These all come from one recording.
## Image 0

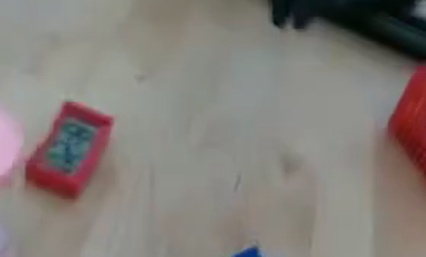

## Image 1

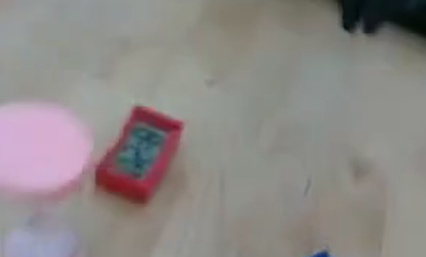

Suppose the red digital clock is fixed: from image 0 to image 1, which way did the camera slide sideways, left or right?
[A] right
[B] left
B
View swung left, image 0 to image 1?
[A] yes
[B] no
A
